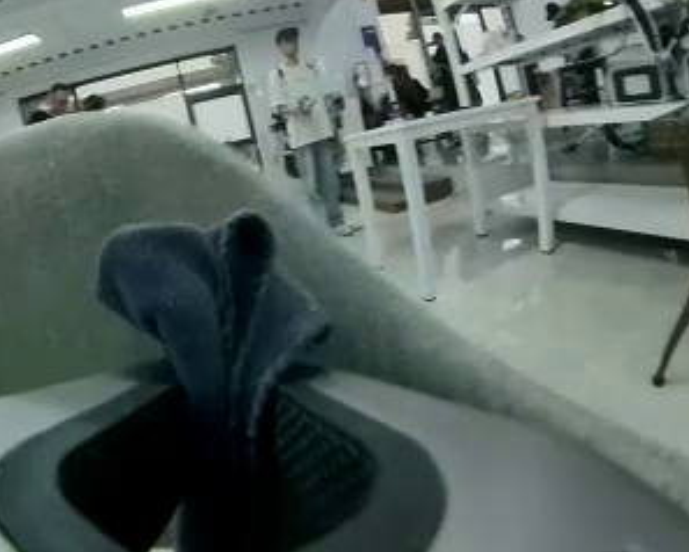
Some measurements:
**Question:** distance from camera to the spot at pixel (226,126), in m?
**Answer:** 4.450 metres

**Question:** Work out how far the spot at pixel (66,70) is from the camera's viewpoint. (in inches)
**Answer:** 121.1 inches

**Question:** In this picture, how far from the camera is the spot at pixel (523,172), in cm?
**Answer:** 259.2 centimetres

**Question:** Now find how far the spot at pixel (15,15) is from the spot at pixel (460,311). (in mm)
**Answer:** 4227 millimetres

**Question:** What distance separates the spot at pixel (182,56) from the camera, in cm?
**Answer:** 374.4 centimetres

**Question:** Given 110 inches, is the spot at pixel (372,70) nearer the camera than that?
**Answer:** no

